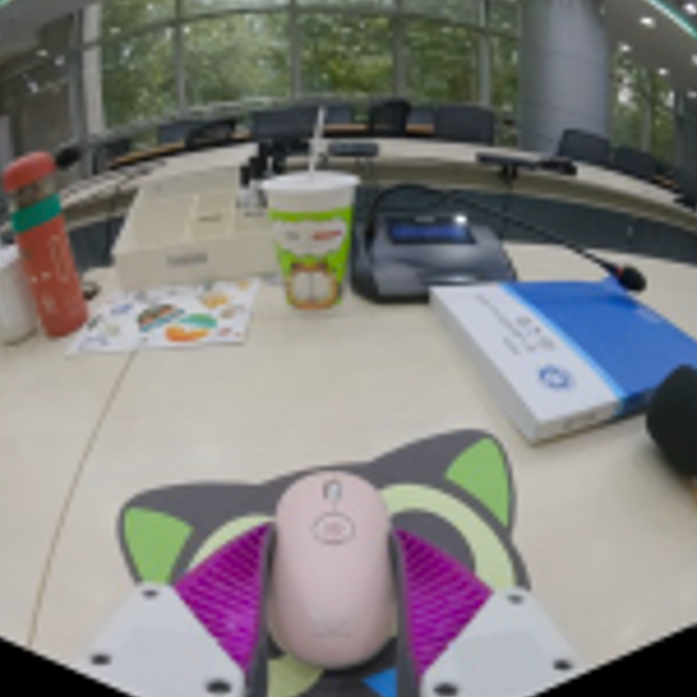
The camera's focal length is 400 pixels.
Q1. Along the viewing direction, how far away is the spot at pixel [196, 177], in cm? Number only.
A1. 52.4

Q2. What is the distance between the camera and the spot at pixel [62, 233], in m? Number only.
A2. 0.357

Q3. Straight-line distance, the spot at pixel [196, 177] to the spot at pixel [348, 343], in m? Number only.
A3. 0.366

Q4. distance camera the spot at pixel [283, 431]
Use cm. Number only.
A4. 27.9

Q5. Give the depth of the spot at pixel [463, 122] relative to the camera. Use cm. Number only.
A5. 259.4

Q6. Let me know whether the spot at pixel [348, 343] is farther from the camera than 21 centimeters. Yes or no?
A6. yes

